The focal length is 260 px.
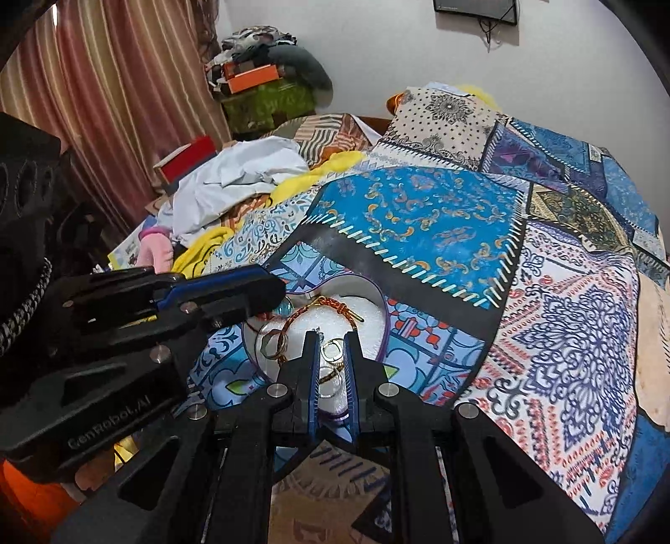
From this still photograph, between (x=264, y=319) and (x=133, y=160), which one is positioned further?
(x=133, y=160)

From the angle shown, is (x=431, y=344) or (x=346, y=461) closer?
(x=346, y=461)

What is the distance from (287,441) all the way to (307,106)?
1798 millimetres

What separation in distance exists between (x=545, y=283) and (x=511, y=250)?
1.87 inches

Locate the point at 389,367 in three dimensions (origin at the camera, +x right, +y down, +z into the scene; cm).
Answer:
(4.4, 6.3, 17.0)

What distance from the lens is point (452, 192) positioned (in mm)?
279

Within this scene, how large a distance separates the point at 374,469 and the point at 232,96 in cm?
171.0

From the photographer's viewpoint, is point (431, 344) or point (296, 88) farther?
point (296, 88)

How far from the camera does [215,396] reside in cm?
16.5

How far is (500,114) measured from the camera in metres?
0.43

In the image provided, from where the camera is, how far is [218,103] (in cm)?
131.9

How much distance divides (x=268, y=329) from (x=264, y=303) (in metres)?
0.07

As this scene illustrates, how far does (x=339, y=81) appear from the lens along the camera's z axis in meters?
1.28

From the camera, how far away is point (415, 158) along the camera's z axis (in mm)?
458

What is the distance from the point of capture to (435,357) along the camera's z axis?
0.17 metres

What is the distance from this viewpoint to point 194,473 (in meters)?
0.04

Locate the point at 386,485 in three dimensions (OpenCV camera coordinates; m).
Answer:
(0.028, 0.098, 0.091)
